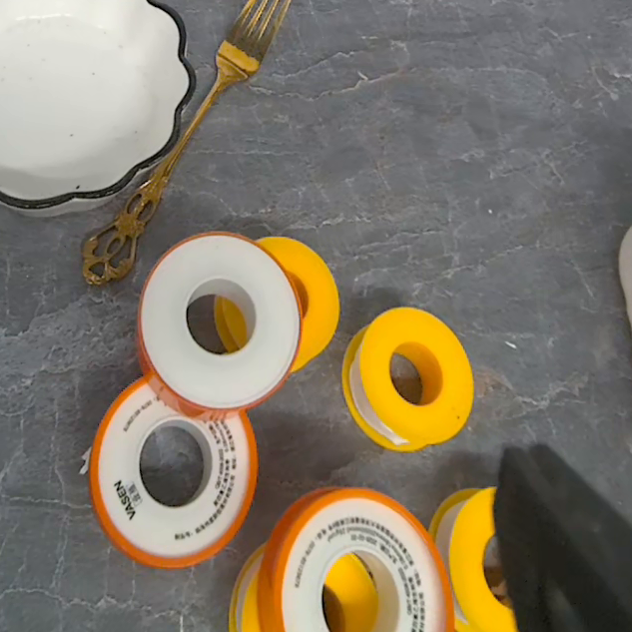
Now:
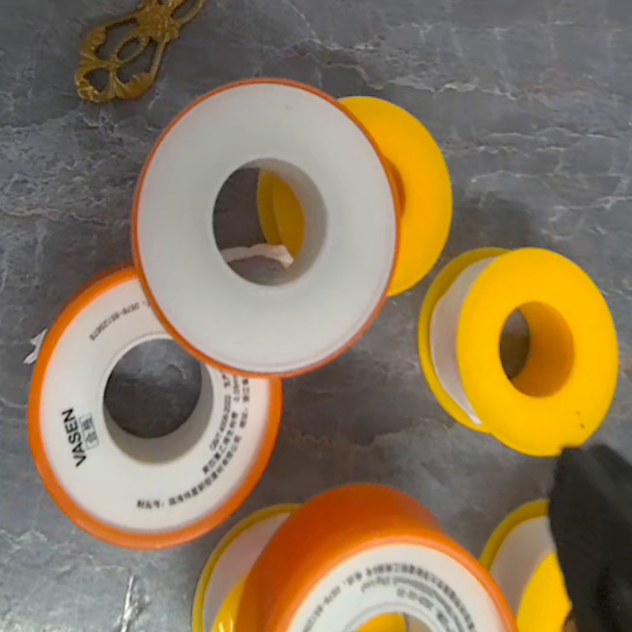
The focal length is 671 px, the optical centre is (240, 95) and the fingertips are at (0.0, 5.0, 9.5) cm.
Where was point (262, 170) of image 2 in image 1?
[214, 295]
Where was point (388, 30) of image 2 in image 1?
[278, 196]
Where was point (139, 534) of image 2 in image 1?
[179, 558]
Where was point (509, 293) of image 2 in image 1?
[388, 340]
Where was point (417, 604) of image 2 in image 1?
[366, 543]
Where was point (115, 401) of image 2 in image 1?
[148, 484]
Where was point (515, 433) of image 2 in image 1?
[417, 433]
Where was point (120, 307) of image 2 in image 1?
[138, 406]
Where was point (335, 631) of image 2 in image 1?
[317, 573]
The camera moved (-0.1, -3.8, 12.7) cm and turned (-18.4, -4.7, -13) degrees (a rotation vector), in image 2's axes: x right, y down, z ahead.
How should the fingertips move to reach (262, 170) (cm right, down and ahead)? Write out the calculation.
Same point in image 1: (214, 295)
Lens distortion: small, but non-square pixels can throw off triangulation
Depth by eye ~ 22.0 cm
Right of the camera ~ 0.7 cm
Down from the camera ~ 2.3 cm
From the fingertips = (right, down, depth) - fingertips = (0.7, 2.3, 22.0) - (0.0, 5.0, 9.5) = (0.7, -2.7, 12.5) cm
Between the fingers? no
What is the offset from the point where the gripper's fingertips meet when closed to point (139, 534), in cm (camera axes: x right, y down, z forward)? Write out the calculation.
Same point in image 1: (179, 558)
Lens distortion: small
With the camera's turn undone = (179, 558) rotated by (18.4, 4.7, 13) degrees = (174, 274)
Parallax in y = 274 - 534 = -260 px
Pixels from centre = 274 - 95 = 179 px
Depth = (focal length * move down - pixels from centre * move ahead) / parallax = (671 * (-3.8) - 179 * 12.7) / (-260) = (-2549.8 - 2273.3) / (-260) = -4823.1 / (-260) = 18.6 cm
Right of the camera ~ -2.8 cm
Down from the camera ~ 11.4 cm
From the fingertips = (right, down, depth) - fingertips = (-2.8, 11.4, 18.6) - (0.0, 5.0, 9.5) = (-2.8, 6.4, 9.1) cm
Between the fingers? no
